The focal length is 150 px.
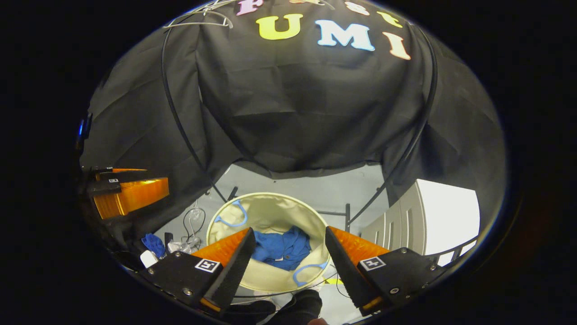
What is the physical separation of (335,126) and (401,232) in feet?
2.438

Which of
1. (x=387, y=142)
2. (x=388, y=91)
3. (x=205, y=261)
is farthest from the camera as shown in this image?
(x=387, y=142)

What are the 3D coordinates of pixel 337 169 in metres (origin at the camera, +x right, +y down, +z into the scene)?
(0.384, 0.029, 1.117)

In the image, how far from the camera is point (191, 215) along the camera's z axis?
905 millimetres

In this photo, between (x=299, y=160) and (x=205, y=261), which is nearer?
(x=205, y=261)

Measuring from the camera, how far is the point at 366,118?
2.628 ft

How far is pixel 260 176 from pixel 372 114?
3.204 ft

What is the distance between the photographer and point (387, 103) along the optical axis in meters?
0.693

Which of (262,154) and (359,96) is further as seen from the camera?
(262,154)

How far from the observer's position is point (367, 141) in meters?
0.944

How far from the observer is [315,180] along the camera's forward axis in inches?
43.27

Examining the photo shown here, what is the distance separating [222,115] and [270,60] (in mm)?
525

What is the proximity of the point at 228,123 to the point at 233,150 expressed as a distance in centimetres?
26.7

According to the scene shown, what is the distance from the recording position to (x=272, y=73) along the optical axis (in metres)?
0.678

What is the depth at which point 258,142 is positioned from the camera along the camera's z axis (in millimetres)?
1004

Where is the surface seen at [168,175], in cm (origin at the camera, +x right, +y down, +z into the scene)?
(-86.4, 8.1, 77.0)

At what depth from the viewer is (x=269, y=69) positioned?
0.660 metres
